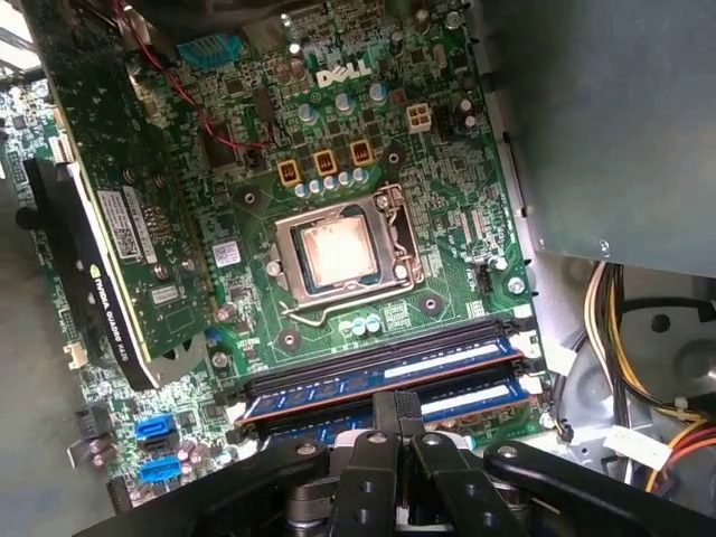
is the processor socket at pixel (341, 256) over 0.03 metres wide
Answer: yep
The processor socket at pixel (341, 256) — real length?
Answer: 0.072 metres
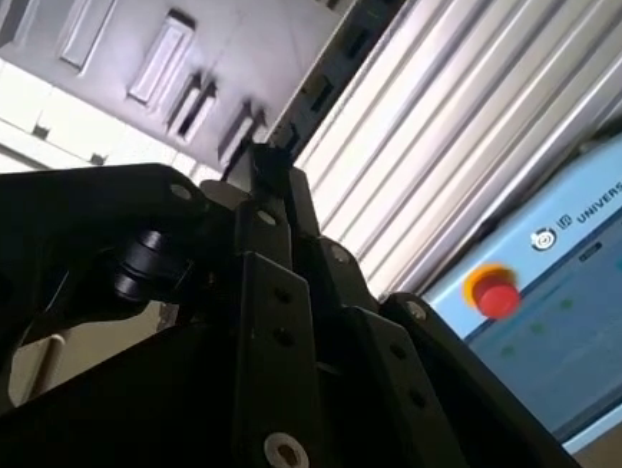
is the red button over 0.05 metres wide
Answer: nope
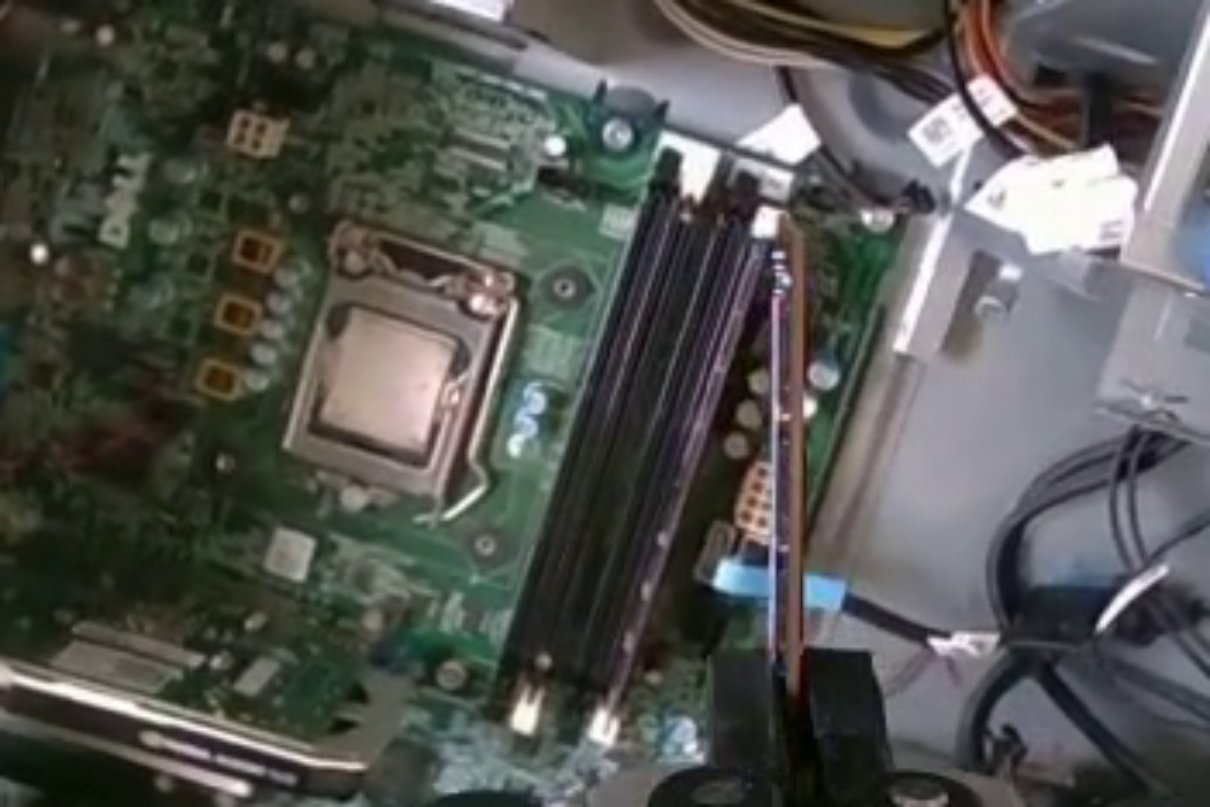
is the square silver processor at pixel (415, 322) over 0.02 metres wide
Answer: yep
